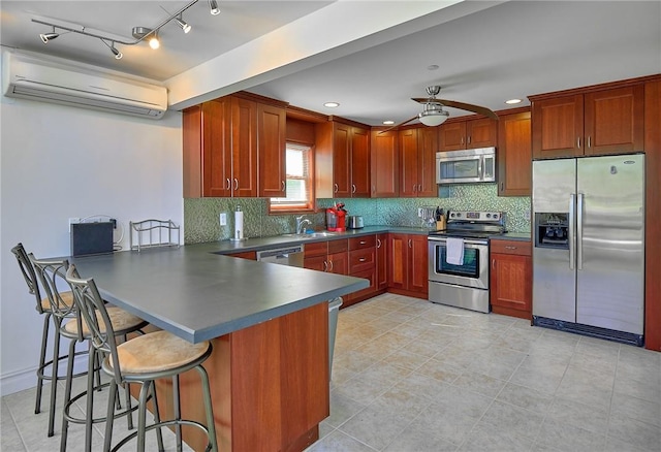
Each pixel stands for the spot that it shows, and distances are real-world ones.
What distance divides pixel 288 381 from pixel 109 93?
2486 mm

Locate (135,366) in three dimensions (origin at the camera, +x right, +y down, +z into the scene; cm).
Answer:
(-77, 56, 147)

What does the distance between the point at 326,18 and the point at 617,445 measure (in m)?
2.80

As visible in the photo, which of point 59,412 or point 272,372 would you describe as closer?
point 272,372

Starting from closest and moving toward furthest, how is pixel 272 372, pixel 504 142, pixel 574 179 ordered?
pixel 272 372, pixel 574 179, pixel 504 142

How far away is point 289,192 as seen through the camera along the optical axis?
15.8 feet

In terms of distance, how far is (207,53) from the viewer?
8.84 ft

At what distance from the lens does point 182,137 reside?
3537 millimetres

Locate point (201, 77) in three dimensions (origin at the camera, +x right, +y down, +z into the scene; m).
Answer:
(-1.01, -1.16, 2.92)

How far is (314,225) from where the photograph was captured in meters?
5.09

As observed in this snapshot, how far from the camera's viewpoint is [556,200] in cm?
372

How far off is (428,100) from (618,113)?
6.21 feet

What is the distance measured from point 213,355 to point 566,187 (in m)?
3.60

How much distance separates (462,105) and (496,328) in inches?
90.9

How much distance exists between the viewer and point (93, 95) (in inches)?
108

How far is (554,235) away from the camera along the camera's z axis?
12.5 ft

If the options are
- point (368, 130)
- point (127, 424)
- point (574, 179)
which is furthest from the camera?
point (368, 130)

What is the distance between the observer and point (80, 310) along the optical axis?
1.71 metres

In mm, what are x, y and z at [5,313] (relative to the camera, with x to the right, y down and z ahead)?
(-2279, 612, 2617)

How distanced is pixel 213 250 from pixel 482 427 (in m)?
2.39

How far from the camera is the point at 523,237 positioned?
4.09 m

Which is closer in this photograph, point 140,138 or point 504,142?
point 140,138

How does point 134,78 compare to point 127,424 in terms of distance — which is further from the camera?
point 134,78
